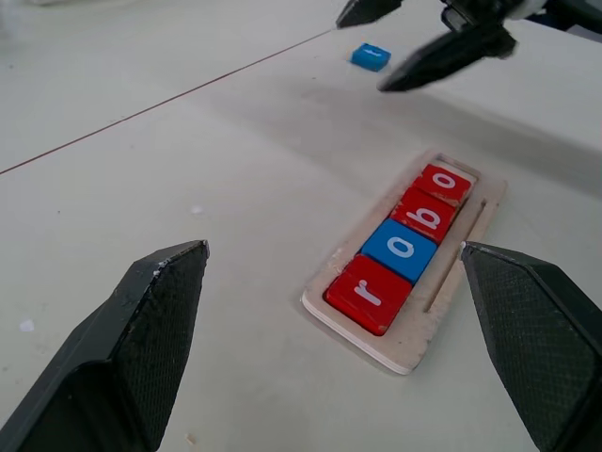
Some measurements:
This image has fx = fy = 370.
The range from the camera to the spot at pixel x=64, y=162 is 0.21 m.
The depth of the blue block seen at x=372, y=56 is 0.35 m.
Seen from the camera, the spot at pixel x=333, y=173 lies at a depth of 0.24 m.
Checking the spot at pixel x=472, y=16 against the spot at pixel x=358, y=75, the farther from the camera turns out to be the spot at pixel x=358, y=75.
